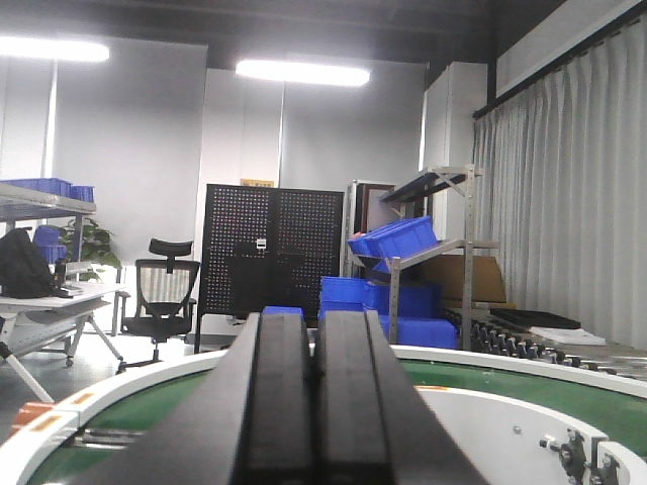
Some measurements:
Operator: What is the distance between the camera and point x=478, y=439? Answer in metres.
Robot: about 1.15 m
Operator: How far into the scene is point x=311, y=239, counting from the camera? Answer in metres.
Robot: about 4.38 m
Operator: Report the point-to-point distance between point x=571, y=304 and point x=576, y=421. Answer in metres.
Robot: about 2.24 m
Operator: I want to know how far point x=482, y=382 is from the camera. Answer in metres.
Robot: about 1.46 m
